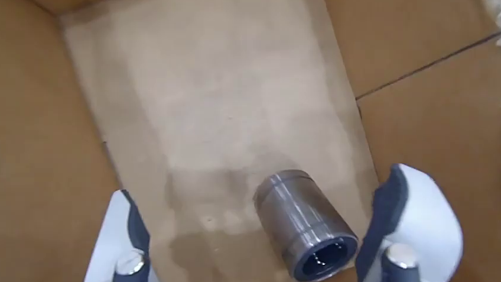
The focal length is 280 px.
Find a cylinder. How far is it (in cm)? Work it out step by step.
Position in the image: (310, 236)
Edges: (265, 178), (336, 273)
Span in pixels = √((336 - 265)² + (273 - 178)²) = 119 px
Physical span ≈ 8.4 cm
Depth = focal length × physical span / span in pixels = 280 × 8.4 / 119 = 19.8 cm
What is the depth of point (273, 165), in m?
0.247
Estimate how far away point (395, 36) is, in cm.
16.0
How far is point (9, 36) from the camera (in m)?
0.163
